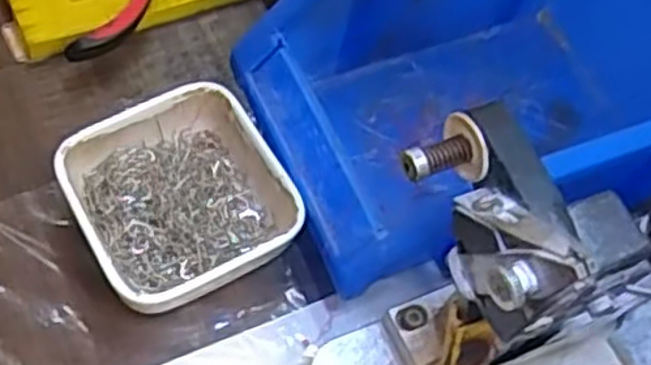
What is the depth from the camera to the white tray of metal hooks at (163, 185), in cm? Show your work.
Opposite edges: (88, 247), (275, 154)
True size across the line of sight ≈ 8.5 cm
Apparent size = √((275 − 88)² + (247 − 154)²) = 209 px
Focal length ≈ 840 px
Depth = focal length × true size / apparent size = 840 × 8.5 / 209 = 34.2 cm
